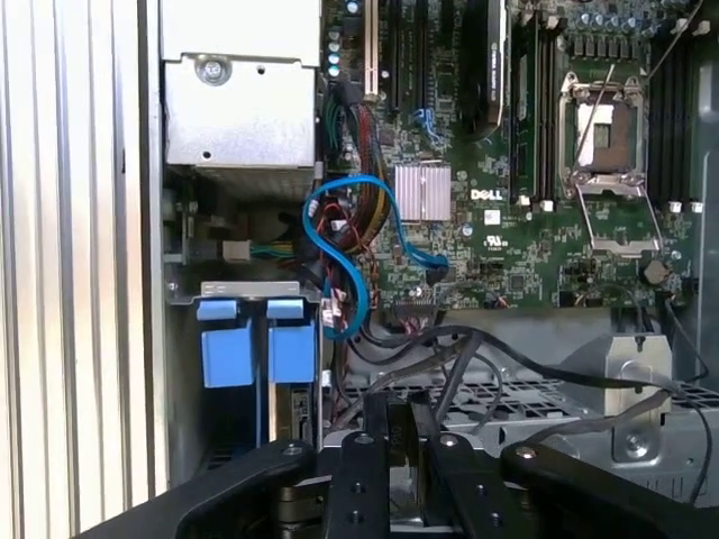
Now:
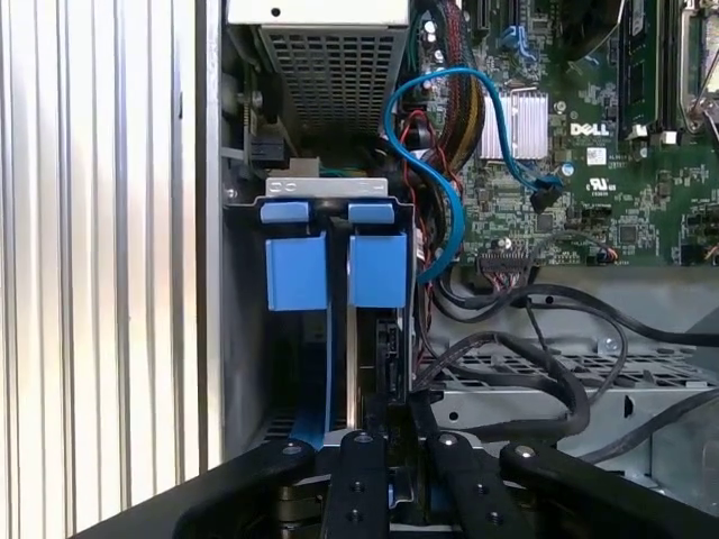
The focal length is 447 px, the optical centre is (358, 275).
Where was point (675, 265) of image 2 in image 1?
[555, 307]
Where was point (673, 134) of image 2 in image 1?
[550, 203]
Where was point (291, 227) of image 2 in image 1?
[222, 321]
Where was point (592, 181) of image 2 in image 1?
[489, 238]
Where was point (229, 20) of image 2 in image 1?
[168, 162]
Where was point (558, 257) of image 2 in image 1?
[461, 302]
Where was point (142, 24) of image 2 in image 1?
[84, 87]
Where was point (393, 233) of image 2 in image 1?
[304, 323]
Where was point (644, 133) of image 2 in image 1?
[527, 202]
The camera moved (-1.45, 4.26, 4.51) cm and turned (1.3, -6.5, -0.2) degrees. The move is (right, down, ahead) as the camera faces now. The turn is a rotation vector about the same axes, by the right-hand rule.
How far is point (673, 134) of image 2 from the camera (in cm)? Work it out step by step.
In image 1: (550, 203)
Lens distortion: small
With the camera's turn undone = (550, 203) rotated by (-1.3, 6.5, 0.2) degrees = (613, 210)
Parallax in y = 210 - 134 = 76 px
Pixels from centre = 210 - 275 = -65 px
Depth = (focal length × move down - pixels from centre × move ahead) / parallax = (447 × 4.26 - (-65) × 4.51) / 76 = (1904.22 - (-293.15)) / 76 = 2197.37 / 76 = 28.9 cm
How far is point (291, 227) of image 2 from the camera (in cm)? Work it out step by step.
In image 1: (222, 321)
Lens distortion: small
With the camera's turn undone = (222, 321) rotated by (-1.3, 6.5, 0.2) degrees = (275, 330)
Parallax in y = 330 - 227 = 103 px
Pixels from centre = 330 - 275 = 55 px
Depth = (focal length × move down - pixels from centre × move ahead) / parallax = (447 × 4.26 - 55 × 4.51) / 103 = (1904.22 - 248.05) / 103 = 1656.17 / 103 = 16.1 cm
